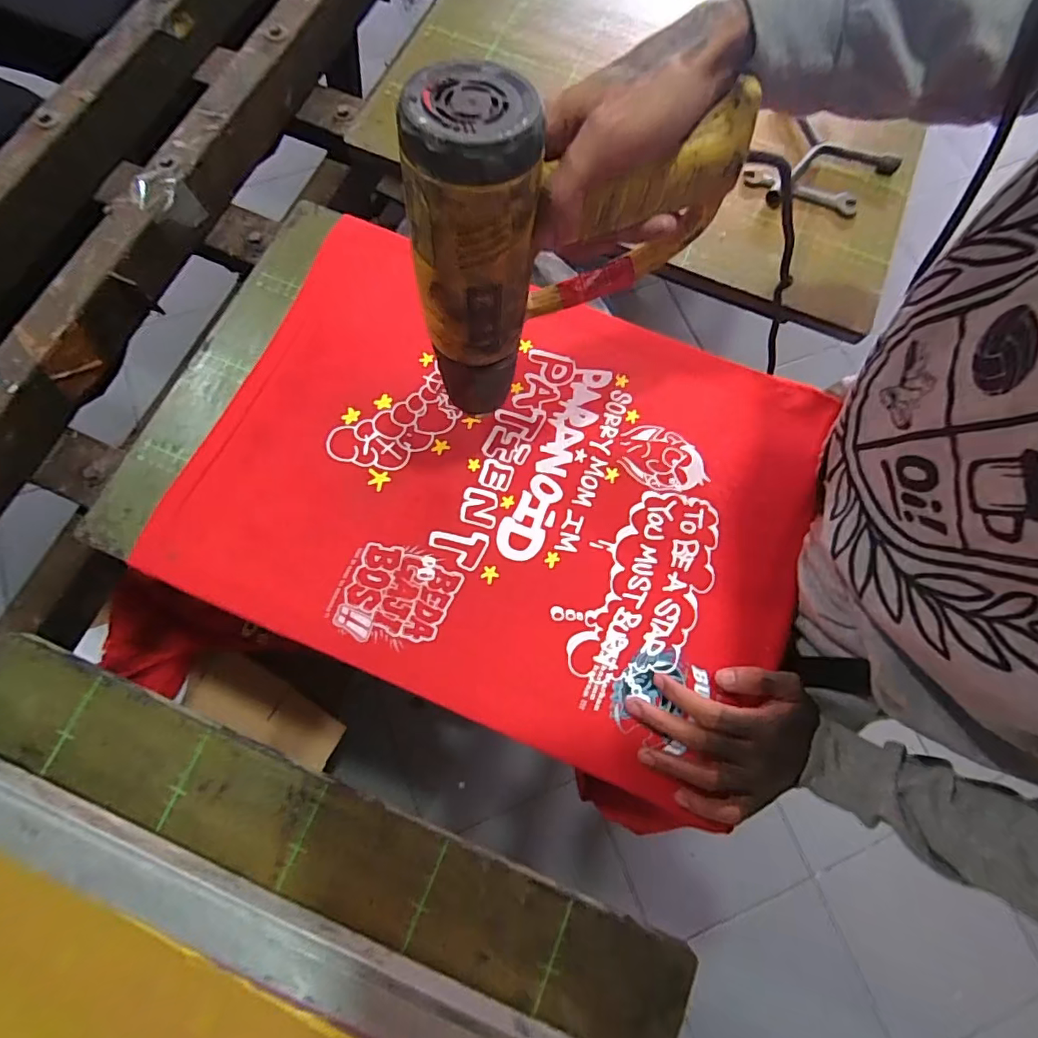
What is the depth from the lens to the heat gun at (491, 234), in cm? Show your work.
Edge pixels: (397, 122), (756, 122)
True span across the line of sight ~ 23.2 cm
Span in the image = 756 - 397 = 359 px
Focal length ~ 520 px
Distance from the camera = focal length * true span / span in the image = 520 * 23.2 / 359 = 33.6 cm
